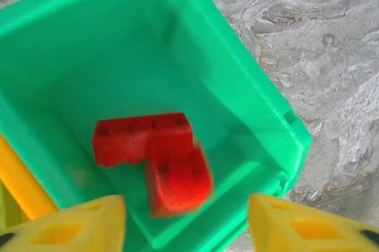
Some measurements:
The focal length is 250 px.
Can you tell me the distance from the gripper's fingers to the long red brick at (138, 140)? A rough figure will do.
Close to 2 inches.
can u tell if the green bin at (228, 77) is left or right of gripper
Right.
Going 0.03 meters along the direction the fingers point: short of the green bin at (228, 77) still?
Yes
